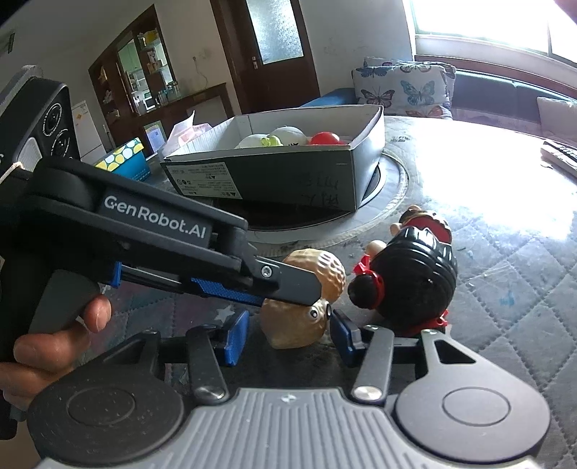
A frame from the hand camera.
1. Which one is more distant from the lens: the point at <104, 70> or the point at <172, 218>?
The point at <104, 70> is the more distant one.
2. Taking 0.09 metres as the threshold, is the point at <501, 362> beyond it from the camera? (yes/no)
yes
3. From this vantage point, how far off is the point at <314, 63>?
About 1.71 metres.
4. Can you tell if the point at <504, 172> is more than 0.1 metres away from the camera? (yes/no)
yes
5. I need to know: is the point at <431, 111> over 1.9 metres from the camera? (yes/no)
no
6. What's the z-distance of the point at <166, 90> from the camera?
2.31 metres from the camera.
